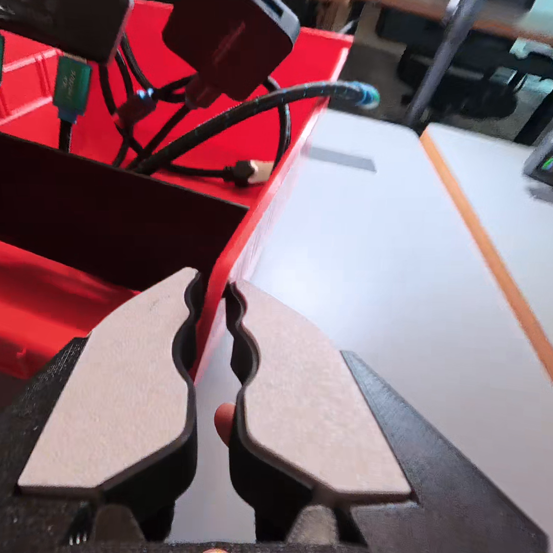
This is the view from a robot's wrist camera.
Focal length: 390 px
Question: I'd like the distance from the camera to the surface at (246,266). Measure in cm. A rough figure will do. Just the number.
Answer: 18

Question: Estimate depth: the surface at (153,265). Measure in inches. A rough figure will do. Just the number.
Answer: 8

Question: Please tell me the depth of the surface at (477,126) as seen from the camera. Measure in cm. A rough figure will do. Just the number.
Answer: 316

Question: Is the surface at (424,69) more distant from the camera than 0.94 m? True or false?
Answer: true

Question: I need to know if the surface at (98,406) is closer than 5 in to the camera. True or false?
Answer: true

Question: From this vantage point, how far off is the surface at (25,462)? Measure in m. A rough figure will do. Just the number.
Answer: 0.06

